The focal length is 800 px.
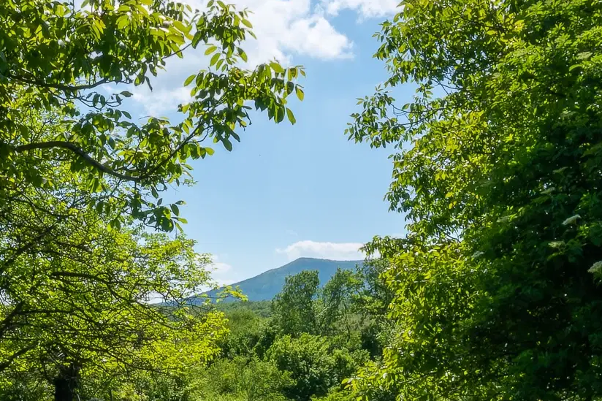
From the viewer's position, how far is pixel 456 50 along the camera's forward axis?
17.0m

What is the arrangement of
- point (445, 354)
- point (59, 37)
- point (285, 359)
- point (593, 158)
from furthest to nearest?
point (285, 359), point (445, 354), point (593, 158), point (59, 37)

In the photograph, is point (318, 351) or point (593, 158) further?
point (318, 351)

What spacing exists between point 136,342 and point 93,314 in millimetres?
2078

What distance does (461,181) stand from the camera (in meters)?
15.3

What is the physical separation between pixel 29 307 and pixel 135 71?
872cm

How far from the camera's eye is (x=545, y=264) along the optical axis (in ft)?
36.2

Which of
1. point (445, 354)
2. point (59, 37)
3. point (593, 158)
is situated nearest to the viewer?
point (59, 37)

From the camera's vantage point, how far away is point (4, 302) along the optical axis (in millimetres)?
15924

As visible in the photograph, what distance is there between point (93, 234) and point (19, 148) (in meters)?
7.28

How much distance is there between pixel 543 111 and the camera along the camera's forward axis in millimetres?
11625

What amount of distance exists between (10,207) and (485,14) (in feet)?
32.7

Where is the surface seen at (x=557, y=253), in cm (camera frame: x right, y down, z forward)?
(293, 66, 1027)

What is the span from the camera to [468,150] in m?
16.1

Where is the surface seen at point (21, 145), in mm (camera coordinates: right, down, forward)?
(-2644, -532, 7294)

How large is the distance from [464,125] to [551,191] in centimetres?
562

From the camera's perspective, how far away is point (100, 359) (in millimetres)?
16942

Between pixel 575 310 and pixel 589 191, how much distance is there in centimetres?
145

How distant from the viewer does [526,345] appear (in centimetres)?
1183

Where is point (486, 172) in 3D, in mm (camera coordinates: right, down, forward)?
(2755, -408, 13293)

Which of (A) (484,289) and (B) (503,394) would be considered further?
(B) (503,394)

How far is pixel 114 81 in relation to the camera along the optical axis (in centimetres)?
753
